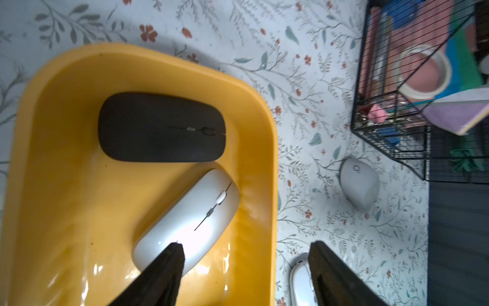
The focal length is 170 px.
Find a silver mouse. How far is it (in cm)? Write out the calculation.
Pixel: (190, 219)
Edge pixels: (169, 208), (210, 249)
Apparent size = sqrt((210 - 169)**2 + (249 - 208)**2) = 58 px
Actual size ~ 5.5 cm
Depth = focal length * actual size / apparent size = 170 * 5.5 / 58 = 16.1 cm
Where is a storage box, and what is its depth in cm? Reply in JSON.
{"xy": [52, 185], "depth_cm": 10.5}
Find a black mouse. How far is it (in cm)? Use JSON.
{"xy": [158, 127], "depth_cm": 14.8}
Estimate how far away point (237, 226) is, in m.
0.197
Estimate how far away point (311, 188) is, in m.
0.278
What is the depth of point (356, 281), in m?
0.064
